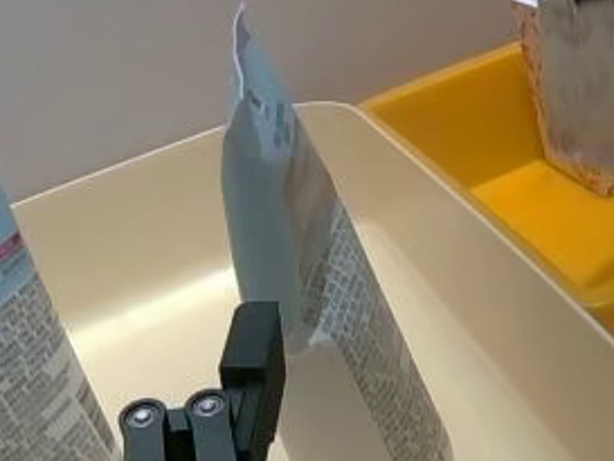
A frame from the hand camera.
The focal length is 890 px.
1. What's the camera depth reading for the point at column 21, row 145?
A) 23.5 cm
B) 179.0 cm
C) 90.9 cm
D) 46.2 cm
D) 46.2 cm
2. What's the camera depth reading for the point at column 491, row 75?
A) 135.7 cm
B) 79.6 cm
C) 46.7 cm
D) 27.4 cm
C) 46.7 cm
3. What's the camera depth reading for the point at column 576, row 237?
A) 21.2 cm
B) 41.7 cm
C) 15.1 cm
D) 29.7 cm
B) 41.7 cm
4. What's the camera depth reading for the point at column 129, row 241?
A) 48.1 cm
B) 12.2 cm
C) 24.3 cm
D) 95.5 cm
A) 48.1 cm
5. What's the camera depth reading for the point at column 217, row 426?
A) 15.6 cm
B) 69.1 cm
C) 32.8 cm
A) 15.6 cm
